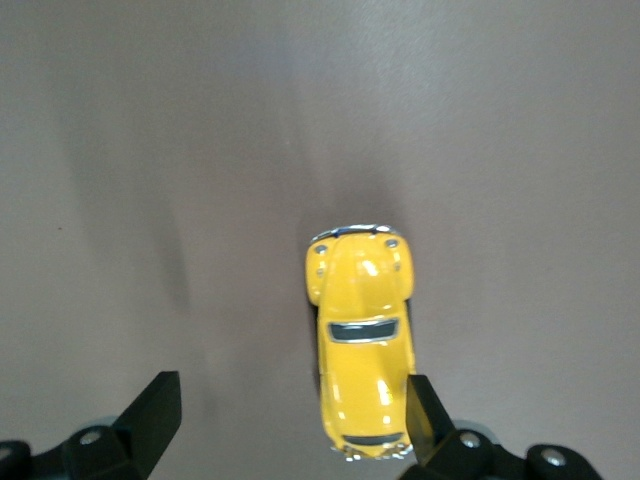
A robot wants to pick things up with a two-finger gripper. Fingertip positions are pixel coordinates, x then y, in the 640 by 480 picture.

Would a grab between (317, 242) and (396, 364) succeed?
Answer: No

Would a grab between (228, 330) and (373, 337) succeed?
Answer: No

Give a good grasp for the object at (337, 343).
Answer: [[298, 340], [429, 332]]

